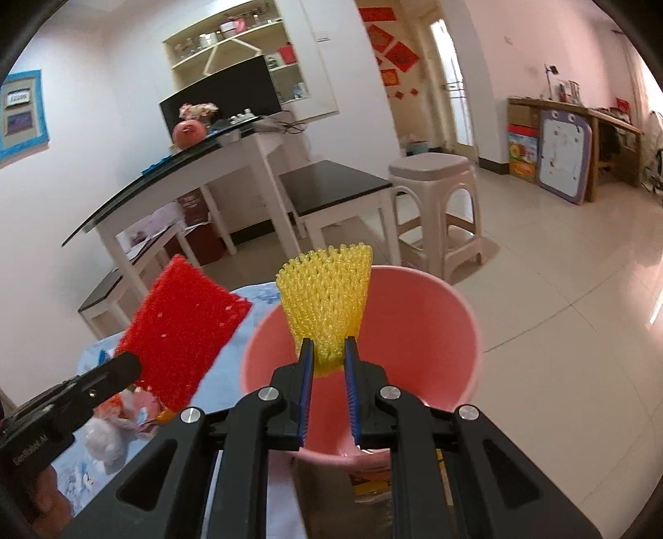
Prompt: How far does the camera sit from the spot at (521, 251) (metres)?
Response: Estimated at 0.998 metres.

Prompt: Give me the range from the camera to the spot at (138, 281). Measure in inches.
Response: Close to 29.1 inches.

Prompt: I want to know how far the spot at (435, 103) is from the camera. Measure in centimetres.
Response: Estimated at 235.6 centimetres.

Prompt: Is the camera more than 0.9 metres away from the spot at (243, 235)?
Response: yes

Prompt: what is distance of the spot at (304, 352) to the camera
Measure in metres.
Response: Maybe 0.103 metres.

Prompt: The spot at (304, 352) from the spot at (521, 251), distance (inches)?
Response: Looks like 52.0 inches.

